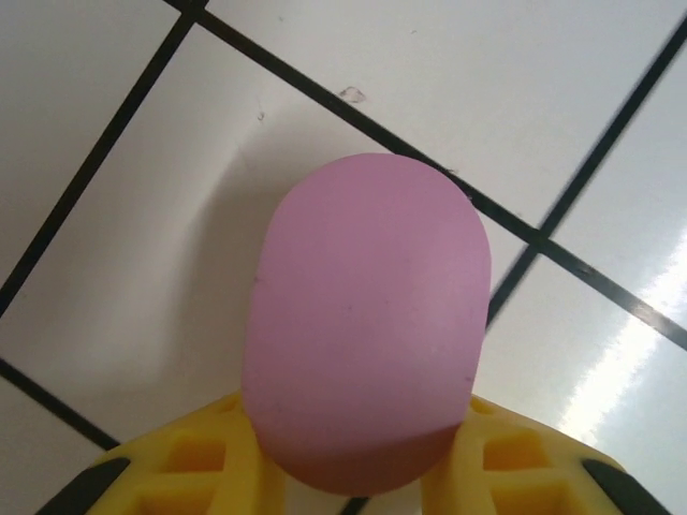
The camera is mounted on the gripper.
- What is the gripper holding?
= It is holding a smooth, rounded pink object.
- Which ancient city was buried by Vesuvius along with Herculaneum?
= Pompeii was buried by the eruption of Vesuvius in AD 79.
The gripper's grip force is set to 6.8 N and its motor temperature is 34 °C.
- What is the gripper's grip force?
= 6.8 N
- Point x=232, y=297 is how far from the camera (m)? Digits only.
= 0.103
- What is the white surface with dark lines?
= It is a tiled surface with dark grout lines.
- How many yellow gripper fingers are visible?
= Two
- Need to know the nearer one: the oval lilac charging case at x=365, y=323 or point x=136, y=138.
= oval lilac charging case at x=365, y=323
